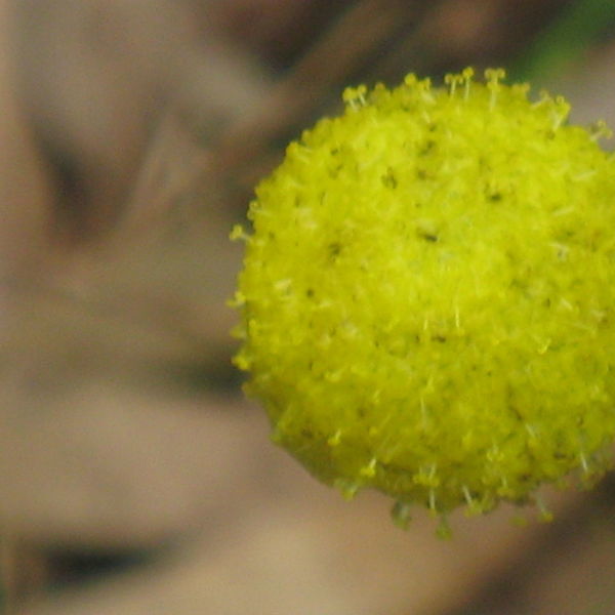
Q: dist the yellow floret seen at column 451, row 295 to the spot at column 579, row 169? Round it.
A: 0.01 m
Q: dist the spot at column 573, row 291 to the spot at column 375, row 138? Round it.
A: 0.01 m
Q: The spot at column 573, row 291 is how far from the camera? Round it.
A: 0.06 m
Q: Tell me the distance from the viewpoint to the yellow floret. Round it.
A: 0.06 m
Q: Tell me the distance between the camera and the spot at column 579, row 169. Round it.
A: 0.07 m
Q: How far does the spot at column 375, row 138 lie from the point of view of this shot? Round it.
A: 0.07 m
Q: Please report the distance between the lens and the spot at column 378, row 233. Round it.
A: 0.06 m
